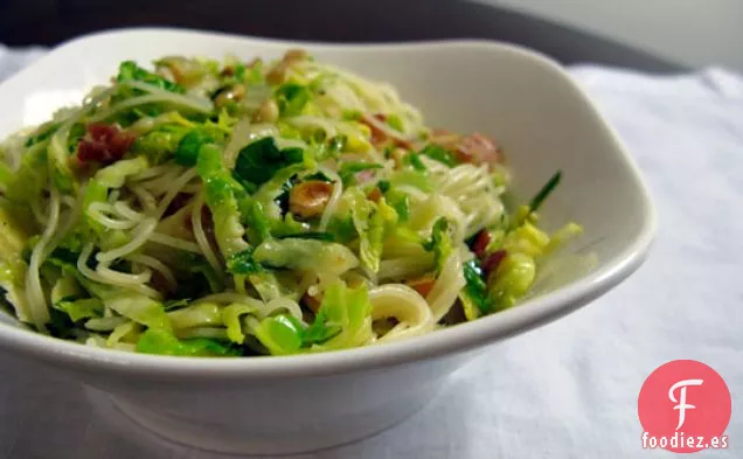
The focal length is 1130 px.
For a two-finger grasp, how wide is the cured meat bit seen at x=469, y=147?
1.2 centimetres
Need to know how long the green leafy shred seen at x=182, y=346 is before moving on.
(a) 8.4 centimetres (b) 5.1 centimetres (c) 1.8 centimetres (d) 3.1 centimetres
d
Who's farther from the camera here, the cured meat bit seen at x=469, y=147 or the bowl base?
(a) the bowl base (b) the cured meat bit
b
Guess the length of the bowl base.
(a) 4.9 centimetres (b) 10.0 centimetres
b
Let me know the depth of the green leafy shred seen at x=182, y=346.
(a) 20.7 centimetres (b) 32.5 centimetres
b
